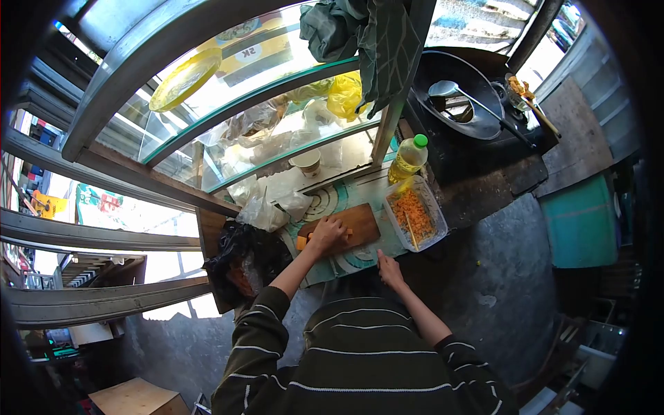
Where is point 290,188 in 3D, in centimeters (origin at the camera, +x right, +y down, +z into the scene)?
(-9.2, -6.9, 57.9)

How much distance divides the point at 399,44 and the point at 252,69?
0.412m

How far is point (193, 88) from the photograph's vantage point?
10.42 inches

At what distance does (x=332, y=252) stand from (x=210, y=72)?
548 millimetres

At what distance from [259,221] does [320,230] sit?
162mm

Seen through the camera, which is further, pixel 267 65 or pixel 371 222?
pixel 371 222

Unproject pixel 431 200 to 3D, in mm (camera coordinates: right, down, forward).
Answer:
(311, -38, 559)

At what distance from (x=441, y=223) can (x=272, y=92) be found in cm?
52.7

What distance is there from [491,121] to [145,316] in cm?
288.8

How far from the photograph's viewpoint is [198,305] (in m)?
1.371

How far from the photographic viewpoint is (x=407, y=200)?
0.615 m

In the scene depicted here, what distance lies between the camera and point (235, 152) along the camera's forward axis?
66.6cm

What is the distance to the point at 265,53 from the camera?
1.318ft

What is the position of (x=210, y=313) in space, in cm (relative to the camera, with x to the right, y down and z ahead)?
(-88.7, 78.6, 136.5)

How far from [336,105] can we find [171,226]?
1.792 metres

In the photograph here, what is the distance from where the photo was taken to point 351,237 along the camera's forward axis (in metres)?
0.612

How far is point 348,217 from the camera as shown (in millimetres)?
604

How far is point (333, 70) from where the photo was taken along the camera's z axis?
26.0 centimetres

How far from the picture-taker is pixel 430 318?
37.1 cm
